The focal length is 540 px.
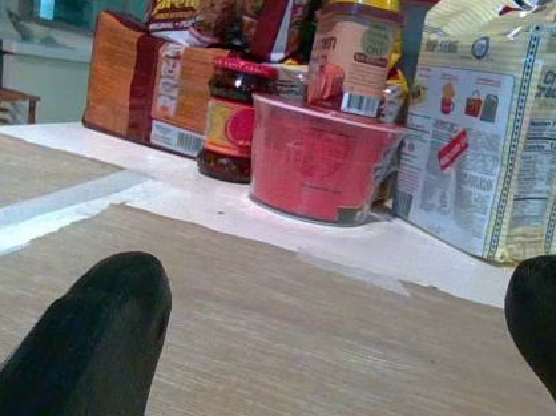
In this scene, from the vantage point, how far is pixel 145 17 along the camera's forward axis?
55.9 centimetres

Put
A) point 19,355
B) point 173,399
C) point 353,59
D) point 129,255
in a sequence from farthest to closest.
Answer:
point 353,59, point 173,399, point 129,255, point 19,355

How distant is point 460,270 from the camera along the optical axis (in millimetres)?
365

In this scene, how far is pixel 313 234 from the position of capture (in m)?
0.380

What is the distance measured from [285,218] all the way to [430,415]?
0.244 m

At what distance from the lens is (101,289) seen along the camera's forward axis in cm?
7.9

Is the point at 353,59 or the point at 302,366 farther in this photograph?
the point at 353,59

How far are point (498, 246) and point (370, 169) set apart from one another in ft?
0.367

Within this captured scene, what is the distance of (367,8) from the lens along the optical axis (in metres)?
0.376

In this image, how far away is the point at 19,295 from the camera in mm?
207

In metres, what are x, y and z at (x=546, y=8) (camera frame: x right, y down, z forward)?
(0.188, -0.140, 0.370)

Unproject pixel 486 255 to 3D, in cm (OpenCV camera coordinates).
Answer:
(15.7, 3.6, 39.5)

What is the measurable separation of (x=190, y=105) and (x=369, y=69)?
8.65 inches

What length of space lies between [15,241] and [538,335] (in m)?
0.240

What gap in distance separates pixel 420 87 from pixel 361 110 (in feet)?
0.305

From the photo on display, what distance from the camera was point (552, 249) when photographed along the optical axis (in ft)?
1.347

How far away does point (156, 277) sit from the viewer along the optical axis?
9.5 cm

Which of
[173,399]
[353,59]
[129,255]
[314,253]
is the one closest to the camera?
[129,255]

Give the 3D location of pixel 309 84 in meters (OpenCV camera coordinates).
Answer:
(0.025, -0.100, 0.433)

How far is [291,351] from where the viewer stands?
0.671ft

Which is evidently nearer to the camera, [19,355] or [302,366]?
[19,355]

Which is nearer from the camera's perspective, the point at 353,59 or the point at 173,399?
the point at 173,399

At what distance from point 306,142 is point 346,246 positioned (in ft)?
0.275
